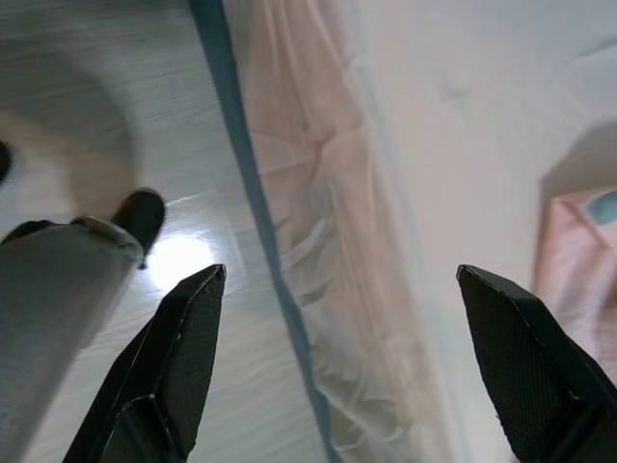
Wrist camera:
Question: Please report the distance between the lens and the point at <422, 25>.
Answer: The point at <422, 25> lies at roughly 23.0cm from the camera.

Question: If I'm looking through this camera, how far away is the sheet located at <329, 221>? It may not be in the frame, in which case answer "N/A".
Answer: The sheet located at <329, 221> sits 28.1cm from the camera.

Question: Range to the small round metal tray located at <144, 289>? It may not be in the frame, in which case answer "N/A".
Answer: N/A

